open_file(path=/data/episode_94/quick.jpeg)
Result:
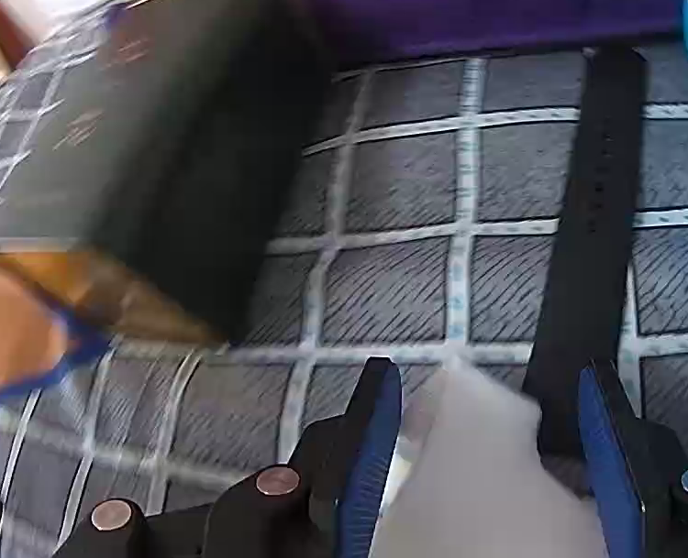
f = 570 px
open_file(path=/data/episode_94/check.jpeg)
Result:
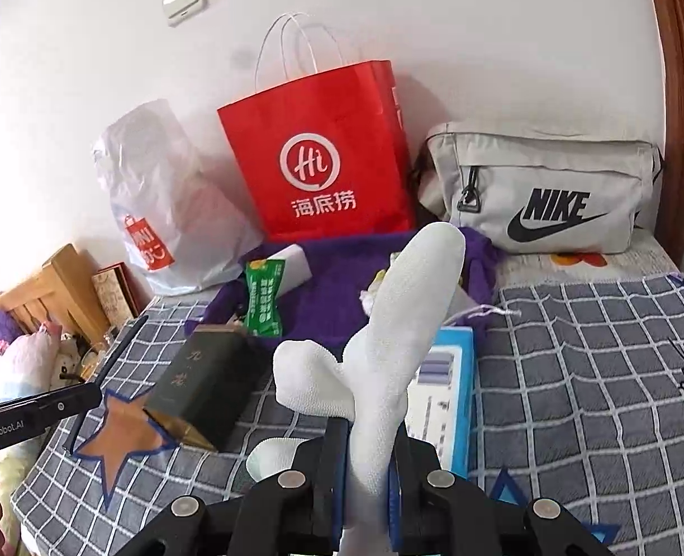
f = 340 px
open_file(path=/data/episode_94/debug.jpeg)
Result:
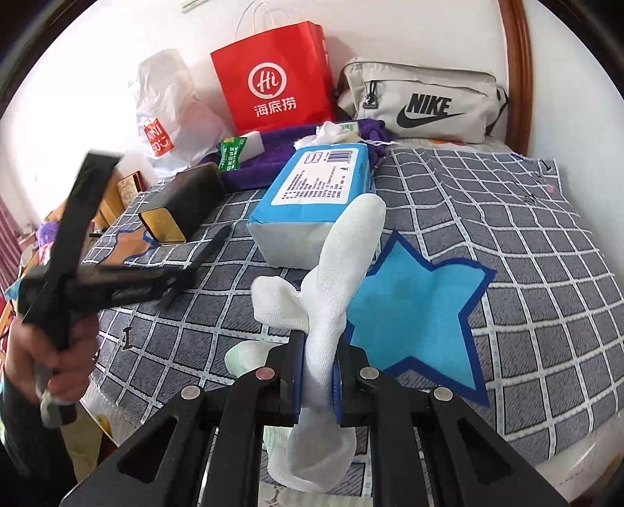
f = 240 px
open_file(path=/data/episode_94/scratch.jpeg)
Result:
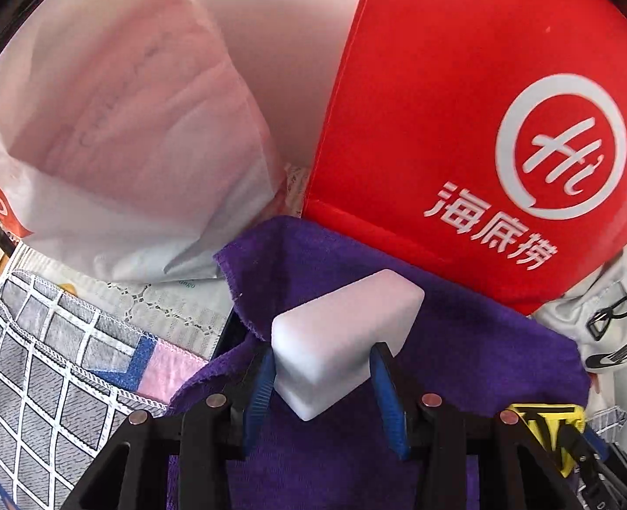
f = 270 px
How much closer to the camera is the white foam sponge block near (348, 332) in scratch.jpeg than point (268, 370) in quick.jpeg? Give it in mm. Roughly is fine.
55 mm

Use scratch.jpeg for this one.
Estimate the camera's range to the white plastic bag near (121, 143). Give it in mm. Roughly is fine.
approx. 71 mm

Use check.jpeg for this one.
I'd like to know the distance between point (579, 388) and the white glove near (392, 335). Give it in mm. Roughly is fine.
approx. 237 mm

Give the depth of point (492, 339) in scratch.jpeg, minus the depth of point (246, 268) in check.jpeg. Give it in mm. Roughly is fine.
-275 mm

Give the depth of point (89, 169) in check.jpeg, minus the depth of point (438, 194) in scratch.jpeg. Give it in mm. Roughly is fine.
551 mm

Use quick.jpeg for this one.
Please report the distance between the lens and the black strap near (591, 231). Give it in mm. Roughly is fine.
approx. 140 mm

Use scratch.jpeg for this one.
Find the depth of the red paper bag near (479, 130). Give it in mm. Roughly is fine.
approx. 92 mm

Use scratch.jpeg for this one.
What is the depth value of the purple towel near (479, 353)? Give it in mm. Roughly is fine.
approx. 175 mm

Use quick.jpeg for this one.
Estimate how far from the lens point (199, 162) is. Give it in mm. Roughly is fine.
approx. 149 mm

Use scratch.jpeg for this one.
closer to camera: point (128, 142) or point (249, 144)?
point (128, 142)

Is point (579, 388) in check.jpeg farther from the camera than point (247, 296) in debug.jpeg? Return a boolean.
true

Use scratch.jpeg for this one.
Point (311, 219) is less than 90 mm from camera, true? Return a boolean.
false

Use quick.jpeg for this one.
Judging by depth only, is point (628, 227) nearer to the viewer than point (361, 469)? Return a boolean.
false

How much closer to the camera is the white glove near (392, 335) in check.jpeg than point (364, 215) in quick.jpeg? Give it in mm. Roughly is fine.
68 mm

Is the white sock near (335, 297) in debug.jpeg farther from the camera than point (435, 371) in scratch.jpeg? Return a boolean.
false

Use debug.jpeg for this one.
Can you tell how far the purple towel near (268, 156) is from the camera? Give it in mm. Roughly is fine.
approx. 429 mm

